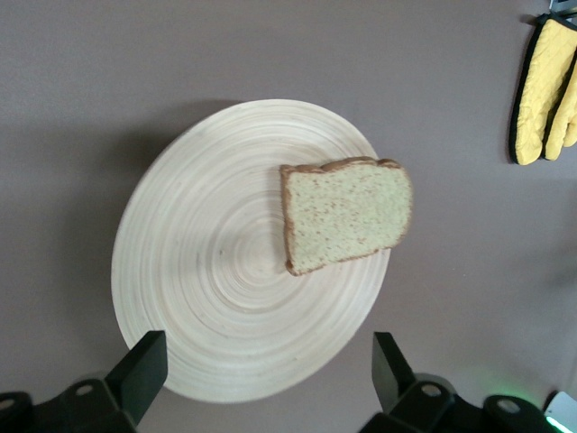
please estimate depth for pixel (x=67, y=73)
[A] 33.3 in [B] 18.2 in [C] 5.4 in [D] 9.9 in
D
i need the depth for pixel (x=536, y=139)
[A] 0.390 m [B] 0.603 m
B
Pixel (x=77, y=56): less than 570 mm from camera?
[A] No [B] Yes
B
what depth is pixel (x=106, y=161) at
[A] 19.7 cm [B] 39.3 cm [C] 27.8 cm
C
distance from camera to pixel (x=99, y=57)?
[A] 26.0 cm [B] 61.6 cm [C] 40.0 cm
A
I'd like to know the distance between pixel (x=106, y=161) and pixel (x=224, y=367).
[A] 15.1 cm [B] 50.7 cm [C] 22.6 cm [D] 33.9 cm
C
